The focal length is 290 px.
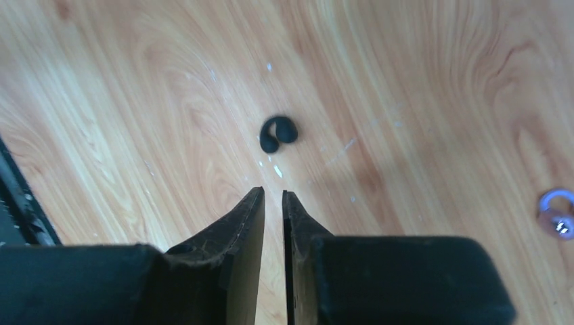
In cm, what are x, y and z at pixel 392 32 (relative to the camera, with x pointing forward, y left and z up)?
(17.2, -6.5, 7.7)

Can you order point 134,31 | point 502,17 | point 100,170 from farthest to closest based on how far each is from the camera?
point 100,170 → point 134,31 → point 502,17

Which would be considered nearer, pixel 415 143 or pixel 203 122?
pixel 415 143

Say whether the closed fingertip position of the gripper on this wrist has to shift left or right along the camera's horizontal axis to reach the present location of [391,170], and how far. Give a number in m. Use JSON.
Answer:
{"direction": "right", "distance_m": 0.076}

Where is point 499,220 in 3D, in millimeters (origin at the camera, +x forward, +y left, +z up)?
(181, -136, -37)

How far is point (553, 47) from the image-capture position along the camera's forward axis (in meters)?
0.157

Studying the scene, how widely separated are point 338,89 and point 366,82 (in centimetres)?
1.8

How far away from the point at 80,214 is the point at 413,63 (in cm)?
28.2

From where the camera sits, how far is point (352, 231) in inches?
7.93

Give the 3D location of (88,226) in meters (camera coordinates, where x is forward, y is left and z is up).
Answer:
(0.248, 0.168, -0.056)

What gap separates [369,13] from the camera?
172 millimetres

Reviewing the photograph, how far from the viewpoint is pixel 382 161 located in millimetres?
188

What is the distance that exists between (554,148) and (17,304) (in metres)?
0.231

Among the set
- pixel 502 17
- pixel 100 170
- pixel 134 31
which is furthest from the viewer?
pixel 100 170

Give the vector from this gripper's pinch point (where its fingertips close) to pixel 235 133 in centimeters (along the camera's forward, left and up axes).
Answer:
(5.5, 2.8, 3.7)

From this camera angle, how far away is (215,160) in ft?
0.693

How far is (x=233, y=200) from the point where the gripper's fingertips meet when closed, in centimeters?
7.4

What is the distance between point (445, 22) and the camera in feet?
0.542

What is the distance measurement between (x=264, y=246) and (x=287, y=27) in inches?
6.02

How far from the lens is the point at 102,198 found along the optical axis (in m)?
0.239

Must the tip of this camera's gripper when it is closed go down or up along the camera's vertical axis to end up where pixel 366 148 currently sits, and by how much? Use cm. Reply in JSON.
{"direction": "up", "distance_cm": 2.6}

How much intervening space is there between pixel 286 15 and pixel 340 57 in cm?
4.3

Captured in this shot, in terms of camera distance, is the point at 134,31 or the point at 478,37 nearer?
the point at 478,37

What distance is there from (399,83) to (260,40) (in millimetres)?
92

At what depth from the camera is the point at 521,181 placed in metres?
0.174

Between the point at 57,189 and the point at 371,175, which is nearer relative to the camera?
the point at 371,175

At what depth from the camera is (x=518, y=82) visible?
164 millimetres
